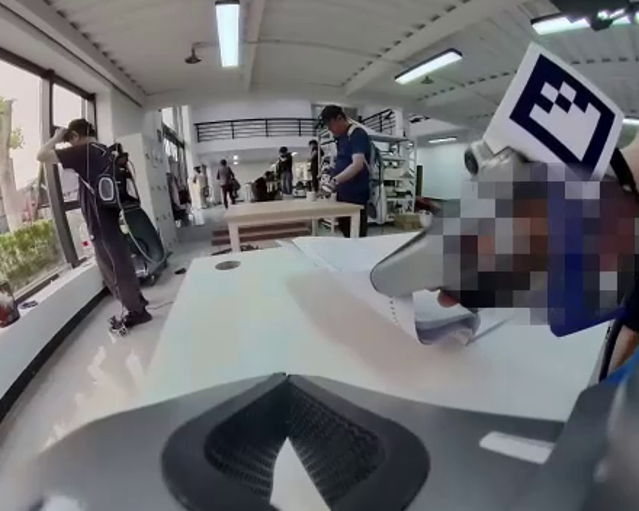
As the crow flies, the spot at <196, 83> to the person @ <96, 221> is 3.446 m.
Measured point to point, the spot at <217, 77> and the spot at <475, 238> are 4.441 m apart.
The camera sees the spot at <172, 360> at a depth of 0.186 m.
The spot at <237, 315> and the spot at <426, 359> are 0.240 m apart.
